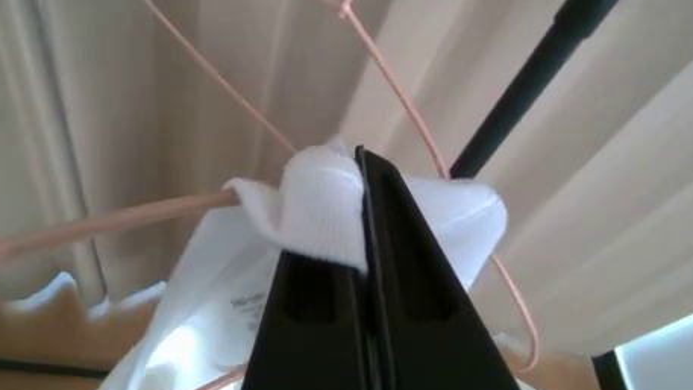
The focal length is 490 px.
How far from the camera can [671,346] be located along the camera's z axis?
1.129 meters

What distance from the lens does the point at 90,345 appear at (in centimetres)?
106.4

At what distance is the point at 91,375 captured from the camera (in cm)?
103.4

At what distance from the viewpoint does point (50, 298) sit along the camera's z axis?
109.0 cm

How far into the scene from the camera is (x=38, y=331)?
1043 mm

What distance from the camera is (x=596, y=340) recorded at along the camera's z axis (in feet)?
4.297

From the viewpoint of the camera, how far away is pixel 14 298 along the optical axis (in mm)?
1019
